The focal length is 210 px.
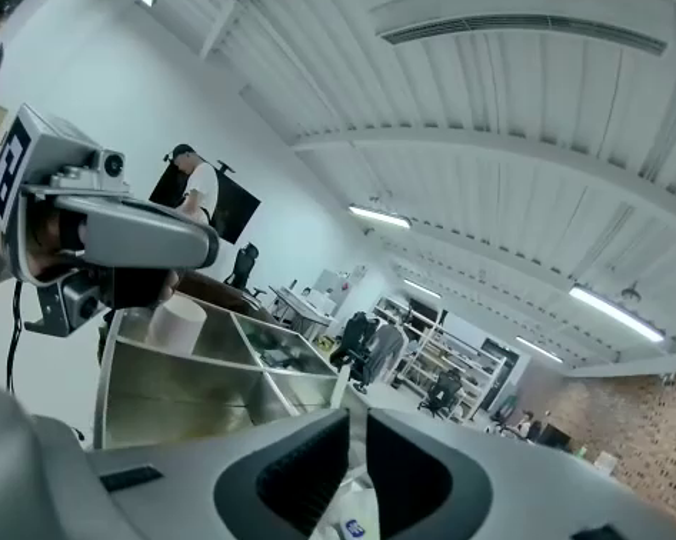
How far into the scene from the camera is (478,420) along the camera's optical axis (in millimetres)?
3418

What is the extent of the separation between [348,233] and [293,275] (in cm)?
138.4

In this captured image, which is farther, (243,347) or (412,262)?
(412,262)

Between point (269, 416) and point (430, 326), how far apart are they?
4489 millimetres

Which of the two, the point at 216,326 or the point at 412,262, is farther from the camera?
the point at 412,262

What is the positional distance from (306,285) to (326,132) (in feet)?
8.512

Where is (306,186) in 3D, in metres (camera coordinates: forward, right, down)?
(3.514, -0.527, -1.382)

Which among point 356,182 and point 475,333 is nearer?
point 356,182

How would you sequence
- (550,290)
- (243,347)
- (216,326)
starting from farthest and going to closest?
(550,290)
(216,326)
(243,347)

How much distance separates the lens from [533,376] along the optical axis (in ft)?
9.808

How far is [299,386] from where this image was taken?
363 millimetres

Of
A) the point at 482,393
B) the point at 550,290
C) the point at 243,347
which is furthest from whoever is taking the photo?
the point at 482,393

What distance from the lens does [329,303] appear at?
354.9 centimetres

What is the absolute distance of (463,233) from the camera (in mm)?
2666

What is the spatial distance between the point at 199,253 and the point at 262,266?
3.483m

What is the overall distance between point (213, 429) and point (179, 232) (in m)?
0.310

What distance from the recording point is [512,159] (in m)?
1.143

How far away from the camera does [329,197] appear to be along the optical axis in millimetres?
3853

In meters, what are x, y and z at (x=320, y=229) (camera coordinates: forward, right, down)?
(3.945, -0.315, -0.743)

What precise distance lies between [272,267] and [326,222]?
4.204 feet

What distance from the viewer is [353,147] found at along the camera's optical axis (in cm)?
226.3

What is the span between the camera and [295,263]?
380.0 cm

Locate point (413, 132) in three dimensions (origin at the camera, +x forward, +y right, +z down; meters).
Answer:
(1.668, 0.623, -1.214)
